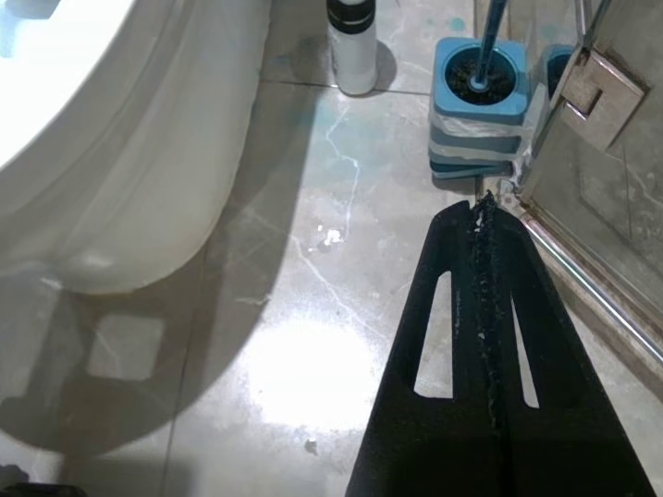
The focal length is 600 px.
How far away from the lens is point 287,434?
0.679m

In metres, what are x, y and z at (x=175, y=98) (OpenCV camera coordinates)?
(-0.138, -0.134, 0.551)

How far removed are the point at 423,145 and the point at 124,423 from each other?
49.3 centimetres

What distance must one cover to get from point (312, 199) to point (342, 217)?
0.154ft

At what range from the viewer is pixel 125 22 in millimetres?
396

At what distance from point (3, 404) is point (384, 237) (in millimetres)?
473

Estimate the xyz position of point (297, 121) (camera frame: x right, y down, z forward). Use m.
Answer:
(-0.047, -0.173, 0.816)

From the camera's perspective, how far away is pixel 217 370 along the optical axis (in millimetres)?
713

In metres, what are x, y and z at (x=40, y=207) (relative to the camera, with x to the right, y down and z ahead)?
(-0.184, -0.027, 0.405)

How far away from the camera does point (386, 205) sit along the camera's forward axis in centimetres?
76.2

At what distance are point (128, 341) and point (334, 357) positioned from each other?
242mm

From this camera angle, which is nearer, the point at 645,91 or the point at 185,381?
the point at 645,91

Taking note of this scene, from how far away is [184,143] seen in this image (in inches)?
24.39

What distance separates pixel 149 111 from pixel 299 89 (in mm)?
366

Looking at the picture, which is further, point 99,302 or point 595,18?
point 99,302

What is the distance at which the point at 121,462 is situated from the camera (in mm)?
688

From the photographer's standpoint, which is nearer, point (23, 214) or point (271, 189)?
point (23, 214)

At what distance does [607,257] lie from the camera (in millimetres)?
636

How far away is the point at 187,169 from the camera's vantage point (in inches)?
25.66

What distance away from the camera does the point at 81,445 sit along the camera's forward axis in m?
0.698

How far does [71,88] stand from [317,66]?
0.514 metres
